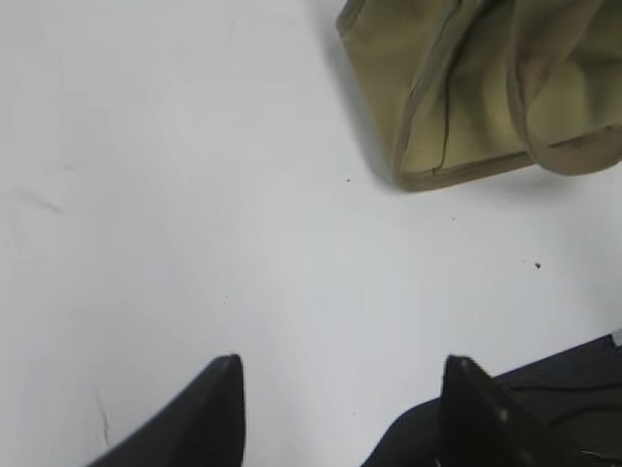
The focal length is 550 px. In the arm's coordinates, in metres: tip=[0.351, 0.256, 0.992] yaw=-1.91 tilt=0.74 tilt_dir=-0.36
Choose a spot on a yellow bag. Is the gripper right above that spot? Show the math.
Yellow bag: pixel (477, 91)
Spot straight below the gripper: (326, 448)
Offset right in the image ≈ 0.093 m
Offset up in the image ≈ 0.215 m
Image right, in the arm's axes = (cos(yaw), sin(yaw)) = (cos(-1.91), sin(-1.91)) = (-0.333, -0.943)
Image up, in the arm's axes = (-sin(yaw), cos(yaw)) = (0.943, -0.333)
Move = offset right · image right + offset up · image up = 0.093 · (-0.333, -0.943) + 0.215 · (0.943, -0.333) = (0.172, -0.159) m
Target = tip + move = (0.351, 0.256) + (0.172, -0.159) = (0.523, 0.097) m
Length of the move = √(0.172² + (-0.159)²) = 0.234 m
Lined up (within 0.02 m)? 0.234 ≥ 0.02, so no
